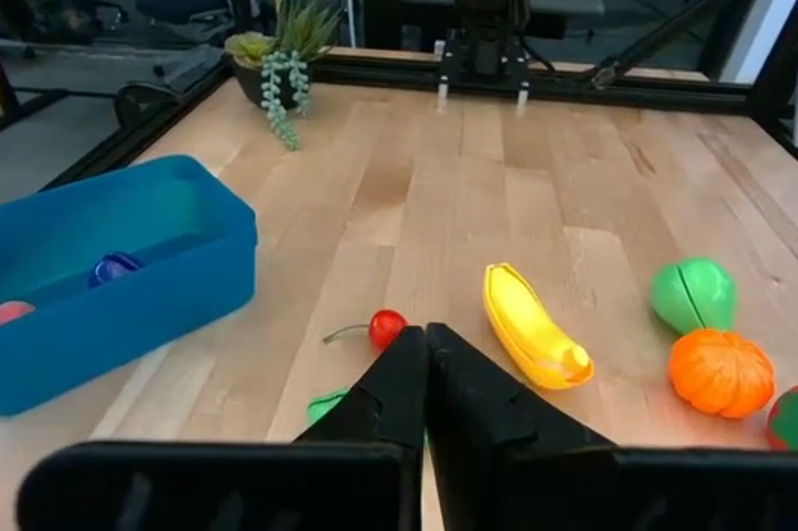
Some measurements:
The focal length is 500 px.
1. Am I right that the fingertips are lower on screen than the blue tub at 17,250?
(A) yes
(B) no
(A) yes
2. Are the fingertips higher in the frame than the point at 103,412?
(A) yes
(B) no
(A) yes
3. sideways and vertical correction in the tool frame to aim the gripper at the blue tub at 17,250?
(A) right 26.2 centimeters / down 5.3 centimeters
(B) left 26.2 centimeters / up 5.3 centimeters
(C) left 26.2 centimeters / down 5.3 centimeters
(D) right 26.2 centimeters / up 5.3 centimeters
(C) left 26.2 centimeters / down 5.3 centimeters
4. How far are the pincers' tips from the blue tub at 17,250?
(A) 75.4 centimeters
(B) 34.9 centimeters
(B) 34.9 centimeters
